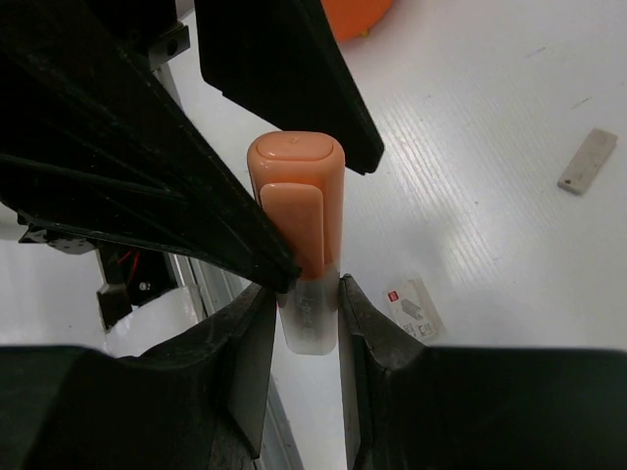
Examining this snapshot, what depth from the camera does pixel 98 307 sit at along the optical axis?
0.513m

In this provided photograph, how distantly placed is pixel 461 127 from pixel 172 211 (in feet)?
1.107

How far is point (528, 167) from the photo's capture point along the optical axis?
1.136ft

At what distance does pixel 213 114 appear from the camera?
48.9 cm

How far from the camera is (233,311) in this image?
0.102m

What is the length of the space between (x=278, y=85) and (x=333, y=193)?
0.168 ft

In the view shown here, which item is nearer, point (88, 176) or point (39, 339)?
point (88, 176)

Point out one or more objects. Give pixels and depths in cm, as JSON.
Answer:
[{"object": "marker", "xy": [295, 211], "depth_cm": 9.6}, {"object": "grey block", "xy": [589, 161], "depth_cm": 32.1}]

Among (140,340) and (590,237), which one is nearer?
(590,237)

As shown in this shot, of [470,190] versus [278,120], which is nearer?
[278,120]

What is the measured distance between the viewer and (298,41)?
111mm

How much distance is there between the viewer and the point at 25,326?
0.560 meters

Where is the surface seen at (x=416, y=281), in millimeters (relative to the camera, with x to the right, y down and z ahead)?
(91, 47, 368)

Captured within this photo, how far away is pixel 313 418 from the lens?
1.270 feet

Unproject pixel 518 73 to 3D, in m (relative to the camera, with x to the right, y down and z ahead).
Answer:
(0.186, -0.150, 0.360)

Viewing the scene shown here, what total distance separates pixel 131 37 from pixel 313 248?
0.085 meters

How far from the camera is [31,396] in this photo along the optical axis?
31mm

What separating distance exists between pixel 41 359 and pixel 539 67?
42.7 cm
